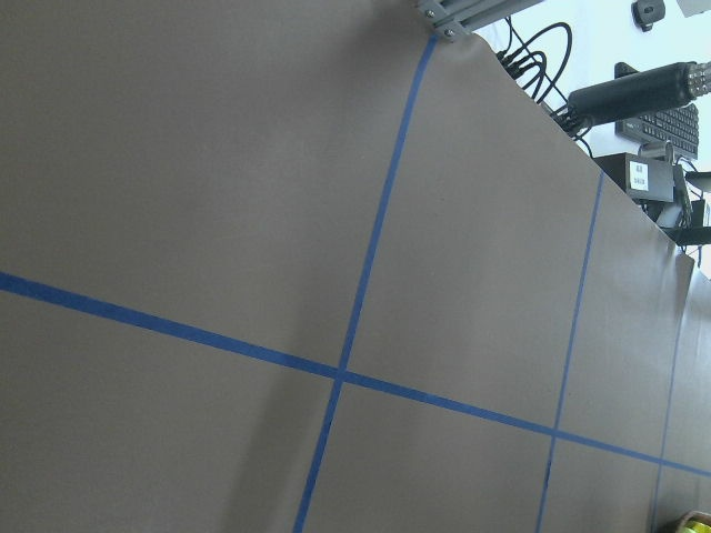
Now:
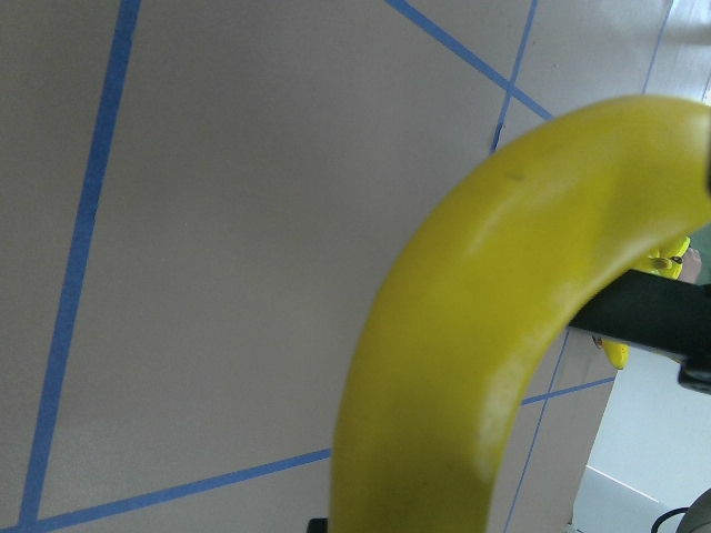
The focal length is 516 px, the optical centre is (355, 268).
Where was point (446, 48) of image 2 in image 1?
[503, 425]
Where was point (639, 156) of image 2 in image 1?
out of view
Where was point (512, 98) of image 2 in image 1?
[557, 440]
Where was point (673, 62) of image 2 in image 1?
[693, 360]
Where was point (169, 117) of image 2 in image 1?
out of view
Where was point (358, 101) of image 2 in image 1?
[444, 485]
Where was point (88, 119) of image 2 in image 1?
out of view
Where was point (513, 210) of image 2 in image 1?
out of view
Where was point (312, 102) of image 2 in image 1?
[414, 497]
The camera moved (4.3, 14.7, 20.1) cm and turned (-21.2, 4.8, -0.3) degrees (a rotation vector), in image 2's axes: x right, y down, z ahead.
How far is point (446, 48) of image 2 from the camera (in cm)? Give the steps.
In image 1: (503, 425)
Lens distortion: small
Corrected for the turn = (503, 425) rotated by (21.2, -4.8, 0.3) degrees = (452, 229)
Shift in y = 229 − 48 = 181 px
Pixels from centre = 229 − 268 = -39 px
Depth = (focal length × move down − pixels from centre × move ahead) / shift = (516 × 14.7 − (-39) × 20.1) / 181 = (7585.2 − (-783.9)) / 181 = 8369.1 / 181 = 46.2 cm
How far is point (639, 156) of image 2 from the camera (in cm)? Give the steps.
In image 1: out of view, so can't triangulate
Depth ≈ 12.2 cm
